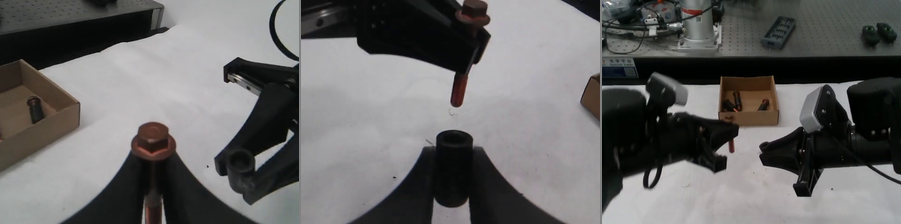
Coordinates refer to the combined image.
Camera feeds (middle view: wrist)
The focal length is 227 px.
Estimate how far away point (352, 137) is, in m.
0.327
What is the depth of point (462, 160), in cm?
9.7
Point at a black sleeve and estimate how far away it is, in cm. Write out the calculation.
Pixel: (454, 173)
Endpoints: (451, 207), (454, 130)
Apparent span = sqrt((454 - 451)^2 + (207 - 130)^2) = 77 px
Physical span: about 3.4 cm
Depth = focal length * physical span / apparent span = 227 * 3.4 / 77 = 10.0 cm
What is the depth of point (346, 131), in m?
0.335
